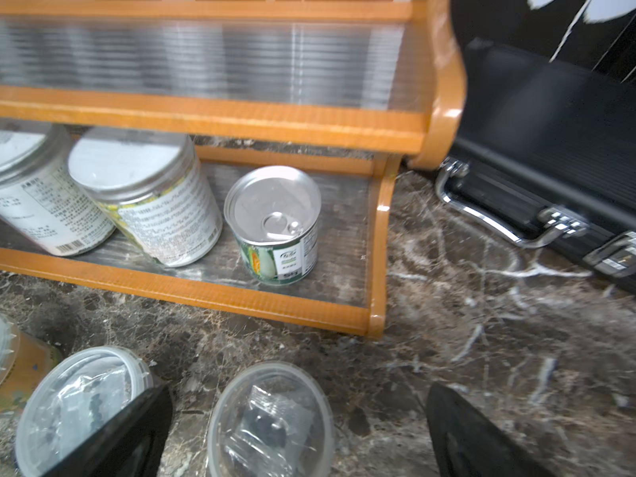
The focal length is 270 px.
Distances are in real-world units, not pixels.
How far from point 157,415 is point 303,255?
0.144 metres

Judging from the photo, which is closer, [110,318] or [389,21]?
[389,21]

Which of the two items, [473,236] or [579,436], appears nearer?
[579,436]

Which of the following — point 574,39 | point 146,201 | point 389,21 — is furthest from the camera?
point 574,39

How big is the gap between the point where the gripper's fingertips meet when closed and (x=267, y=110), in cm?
11.9

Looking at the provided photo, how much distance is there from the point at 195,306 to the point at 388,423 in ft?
0.575

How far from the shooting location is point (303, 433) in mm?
143

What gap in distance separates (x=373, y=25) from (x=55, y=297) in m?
0.360

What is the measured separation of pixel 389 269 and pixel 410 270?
20 millimetres

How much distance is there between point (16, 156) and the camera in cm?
17.3

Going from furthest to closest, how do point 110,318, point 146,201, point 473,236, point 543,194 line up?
point 473,236 > point 543,194 > point 110,318 > point 146,201

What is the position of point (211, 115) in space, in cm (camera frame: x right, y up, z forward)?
(-5.2, 5.6, 12.8)

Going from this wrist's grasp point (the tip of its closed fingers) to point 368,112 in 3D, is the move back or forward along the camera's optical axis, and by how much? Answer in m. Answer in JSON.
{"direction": "forward", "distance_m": 0.039}

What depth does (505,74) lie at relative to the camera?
338 mm

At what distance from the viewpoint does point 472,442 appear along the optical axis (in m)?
0.074

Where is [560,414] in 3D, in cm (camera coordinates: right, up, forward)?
(17.6, -12.0, 20.8)

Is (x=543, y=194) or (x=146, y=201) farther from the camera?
(x=543, y=194)

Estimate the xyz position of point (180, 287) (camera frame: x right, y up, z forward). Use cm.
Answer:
(-12.2, -4.1, 22.6)

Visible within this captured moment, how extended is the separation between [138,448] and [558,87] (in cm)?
45.4

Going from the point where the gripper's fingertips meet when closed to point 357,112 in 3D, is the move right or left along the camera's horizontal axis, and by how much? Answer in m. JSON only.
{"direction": "right", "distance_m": 0.027}

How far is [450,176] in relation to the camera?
0.989 feet

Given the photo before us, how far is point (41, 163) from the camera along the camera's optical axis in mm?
186

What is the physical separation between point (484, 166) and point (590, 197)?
0.079m

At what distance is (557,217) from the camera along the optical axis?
0.830 ft

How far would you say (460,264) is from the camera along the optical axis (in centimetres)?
27.3

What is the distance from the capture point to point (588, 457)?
19.6cm

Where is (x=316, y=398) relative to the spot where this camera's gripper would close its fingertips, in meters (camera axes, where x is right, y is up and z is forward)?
(0.006, -0.032, 0.057)
